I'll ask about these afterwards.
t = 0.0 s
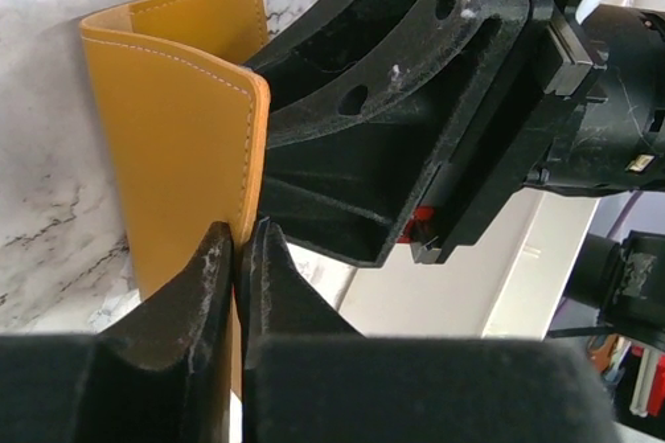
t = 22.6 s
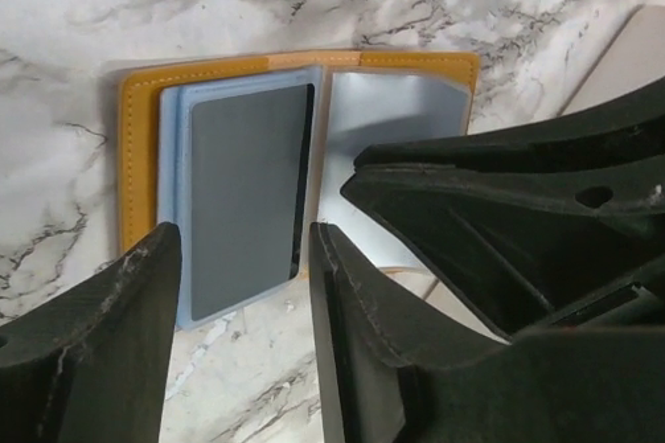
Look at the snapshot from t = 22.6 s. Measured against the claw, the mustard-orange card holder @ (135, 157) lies left.
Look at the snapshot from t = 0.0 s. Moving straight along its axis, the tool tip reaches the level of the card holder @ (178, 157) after 1.6 cm.
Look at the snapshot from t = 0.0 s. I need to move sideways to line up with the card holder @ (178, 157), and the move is 1.8 cm to the left.
